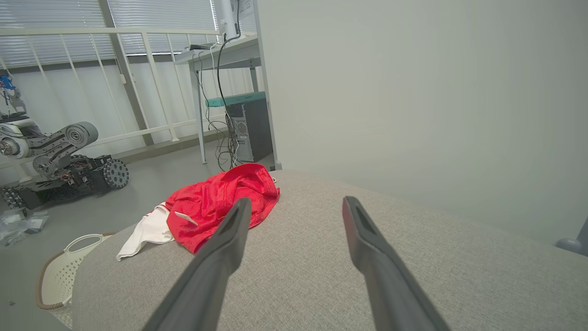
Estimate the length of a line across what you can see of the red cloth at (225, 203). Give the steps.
True size ≈ 18.3 cm
Edges: (169, 229), (272, 182)
Size in the image = √((272 − 169)² + (229 − 182)²) = 113 px
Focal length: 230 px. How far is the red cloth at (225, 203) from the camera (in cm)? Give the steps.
Depth = focal length × true size ÷ size in the image = 230 × 18.3 ÷ 113 = 37.2 cm
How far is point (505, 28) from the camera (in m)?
0.408
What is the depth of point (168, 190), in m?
1.488
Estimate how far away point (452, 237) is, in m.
0.303
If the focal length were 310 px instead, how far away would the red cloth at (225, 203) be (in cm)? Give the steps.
Depth = focal length × true size ÷ size in the image = 310 × 18.3 ÷ 113 = 50.2 cm
